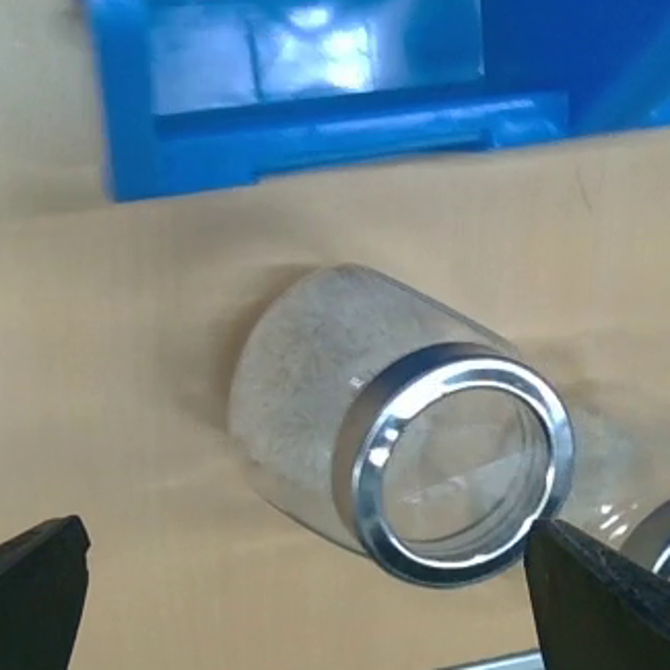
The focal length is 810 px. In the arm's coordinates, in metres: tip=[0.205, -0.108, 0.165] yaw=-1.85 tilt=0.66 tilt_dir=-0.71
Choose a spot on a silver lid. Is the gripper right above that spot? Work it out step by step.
Silver lid: at (429, 374)
Spot straight below the gripper: (185, 368)
Offset right in the picture: about 0.050 m
Offset up in the picture: about 0.014 m
Picture right, in the arm's axes = (cos(yaw), sin(yaw)) = (cos(-1.85), sin(-1.85)) = (-0.276, -0.961)
Picture up, in the arm's axes = (-sin(yaw), cos(yaw)) = (0.961, -0.276)
Move = offset right * picture right + offset up * picture up = 0.050 * (-0.276, -0.961) + 0.014 * (0.961, -0.276) = (0.000, -0.052) m
Target = tip + move = (0.205, -0.108) + (0.000, -0.052) = (0.205, -0.160) m
Distance to move = sqrt(0.000^2 + (-0.052)^2) = 0.052 m
Lined up (within 0.02 m)? 0.052 >= 0.02, so no
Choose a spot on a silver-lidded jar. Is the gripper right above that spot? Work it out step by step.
Silver-lidded jar: at (388, 423)
Spot straight below the gripper: (185, 368)
Offset right in the picture: about 0.038 m
Offset up in the picture: about 0.003 m
Picture right, in the arm's axes = (cos(yaw), sin(yaw)) = (cos(-1.85), sin(-1.85)) = (-0.276, -0.961)
Picture up, in the arm's axes = (-sin(yaw), cos(yaw)) = (0.961, -0.276)
Move = offset right * picture right + offset up * picture up = 0.038 * (-0.276, -0.961) + 0.003 * (0.961, -0.276) = (-0.008, -0.037) m
Target = tip + move = (0.205, -0.108) + (-0.008, -0.037) = (0.197, -0.145) m
Distance to move = sqrt((-0.008)^2 + (-0.037)^2) = 0.038 m
Lined up (within 0.02 m)? 0.038 >= 0.02, so no
